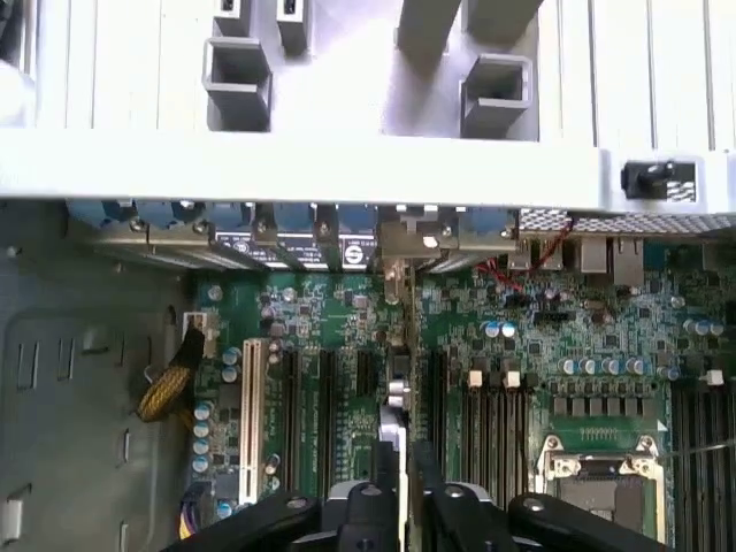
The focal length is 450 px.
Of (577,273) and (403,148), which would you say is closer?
(403,148)

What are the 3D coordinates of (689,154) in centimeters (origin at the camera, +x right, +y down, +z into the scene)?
(8.2, -3.2, 11.5)

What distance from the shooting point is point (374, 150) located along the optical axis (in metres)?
0.109

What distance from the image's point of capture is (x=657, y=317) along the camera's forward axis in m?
0.267

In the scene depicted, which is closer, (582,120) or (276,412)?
(276,412)

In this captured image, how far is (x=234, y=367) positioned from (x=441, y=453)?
4.90 inches

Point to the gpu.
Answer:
[398, 346]

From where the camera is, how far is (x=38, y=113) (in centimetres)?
27.5

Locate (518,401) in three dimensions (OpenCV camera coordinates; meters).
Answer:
(0.086, 0.069, 0.257)

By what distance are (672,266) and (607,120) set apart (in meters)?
0.105

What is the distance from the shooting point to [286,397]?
0.252 metres

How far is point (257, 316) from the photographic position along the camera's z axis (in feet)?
0.842

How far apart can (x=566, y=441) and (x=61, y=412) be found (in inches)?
9.71

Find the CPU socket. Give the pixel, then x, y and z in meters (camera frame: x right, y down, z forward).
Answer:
(598, 473), at (0.132, 0.110, 0.256)

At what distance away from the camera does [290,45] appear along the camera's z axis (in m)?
0.279

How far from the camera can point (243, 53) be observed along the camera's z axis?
24.8 cm

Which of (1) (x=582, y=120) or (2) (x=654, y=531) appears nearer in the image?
(2) (x=654, y=531)

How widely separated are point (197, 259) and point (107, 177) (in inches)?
3.61

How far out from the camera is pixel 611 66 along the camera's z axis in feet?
0.990
